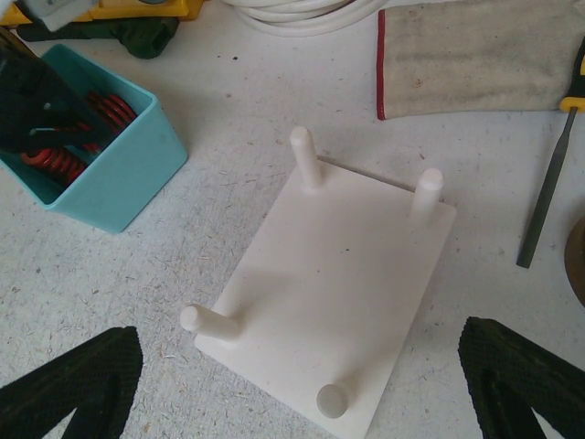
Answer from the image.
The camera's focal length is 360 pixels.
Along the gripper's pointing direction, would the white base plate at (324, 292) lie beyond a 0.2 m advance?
No

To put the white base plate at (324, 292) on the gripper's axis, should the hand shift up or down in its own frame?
Move the gripper down.

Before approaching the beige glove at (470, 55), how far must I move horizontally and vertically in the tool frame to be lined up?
Go 139 mm right and 62 mm up.

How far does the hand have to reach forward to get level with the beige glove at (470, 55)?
Roughly 243 mm ahead of the tips.

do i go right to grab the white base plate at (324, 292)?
Yes

